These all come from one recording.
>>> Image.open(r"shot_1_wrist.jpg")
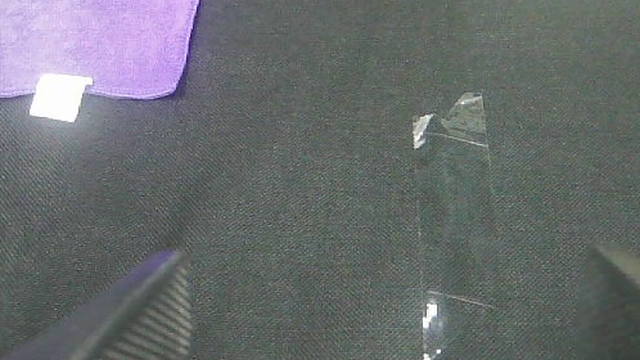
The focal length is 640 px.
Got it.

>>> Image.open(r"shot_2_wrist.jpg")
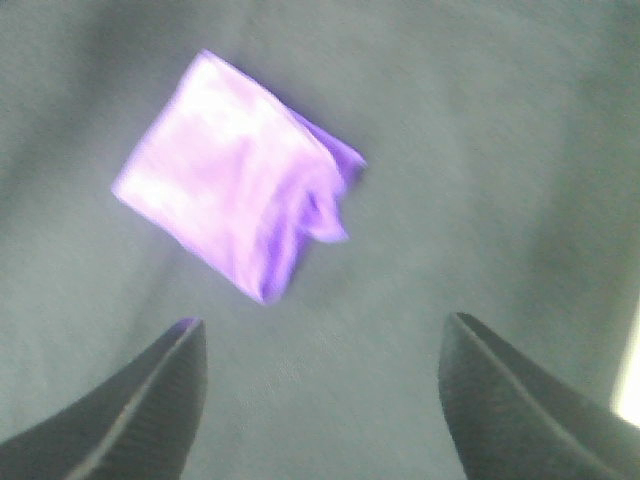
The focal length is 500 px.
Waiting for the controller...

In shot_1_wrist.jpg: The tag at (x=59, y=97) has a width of 2.8 cm.
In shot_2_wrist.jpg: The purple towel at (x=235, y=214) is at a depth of 40.6 cm.
